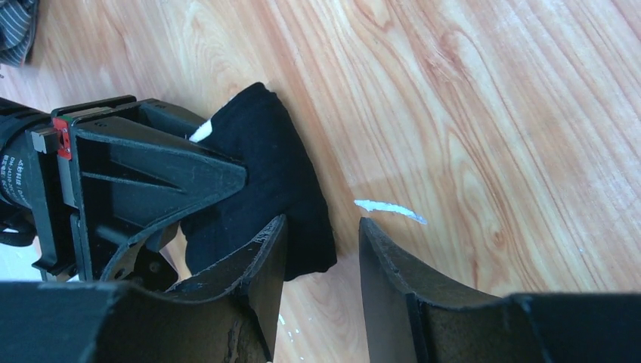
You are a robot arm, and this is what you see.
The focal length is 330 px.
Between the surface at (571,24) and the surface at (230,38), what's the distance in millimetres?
154 mm
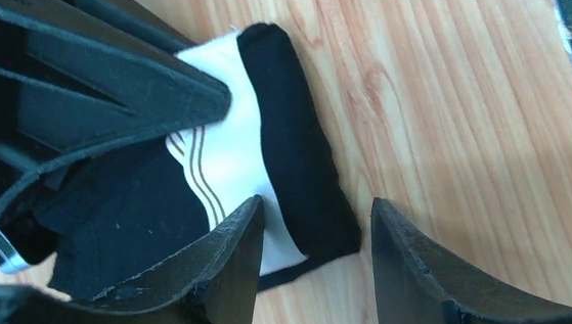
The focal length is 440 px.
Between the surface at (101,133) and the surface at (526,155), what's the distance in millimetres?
145 mm
